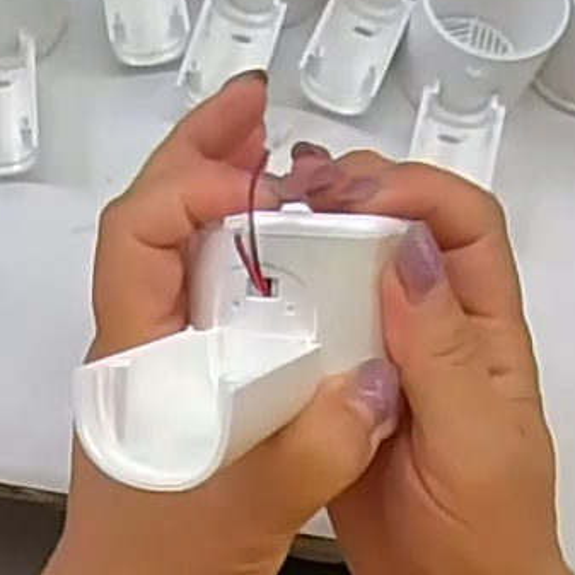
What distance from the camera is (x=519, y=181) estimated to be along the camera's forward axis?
42.2 cm

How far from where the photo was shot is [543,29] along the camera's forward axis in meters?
0.408

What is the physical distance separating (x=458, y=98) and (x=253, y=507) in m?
0.248

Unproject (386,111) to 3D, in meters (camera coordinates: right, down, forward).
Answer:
(0.043, -0.077, 0.427)

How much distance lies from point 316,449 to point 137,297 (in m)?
0.059

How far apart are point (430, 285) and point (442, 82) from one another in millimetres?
202

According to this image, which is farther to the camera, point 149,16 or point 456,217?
point 149,16

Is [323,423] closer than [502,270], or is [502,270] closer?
[323,423]

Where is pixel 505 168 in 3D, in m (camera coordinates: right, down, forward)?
(0.094, -0.052, 0.424)

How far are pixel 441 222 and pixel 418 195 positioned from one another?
0.010 metres

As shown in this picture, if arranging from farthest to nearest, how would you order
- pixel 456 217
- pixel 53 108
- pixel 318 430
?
pixel 53 108 > pixel 456 217 > pixel 318 430

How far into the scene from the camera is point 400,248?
0.748 ft

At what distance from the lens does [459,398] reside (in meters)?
0.228

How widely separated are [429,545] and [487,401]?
0.131 feet

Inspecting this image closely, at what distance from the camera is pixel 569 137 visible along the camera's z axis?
0.430 metres

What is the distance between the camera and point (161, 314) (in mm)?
237

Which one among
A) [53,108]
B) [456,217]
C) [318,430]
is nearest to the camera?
[318,430]

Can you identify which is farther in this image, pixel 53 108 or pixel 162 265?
pixel 53 108

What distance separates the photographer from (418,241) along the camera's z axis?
228 millimetres

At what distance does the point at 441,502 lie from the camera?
23.2cm

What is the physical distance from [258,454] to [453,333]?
0.055 metres

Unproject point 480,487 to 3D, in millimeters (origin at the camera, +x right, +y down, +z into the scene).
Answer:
(45, 47, 227)

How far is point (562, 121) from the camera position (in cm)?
43.3
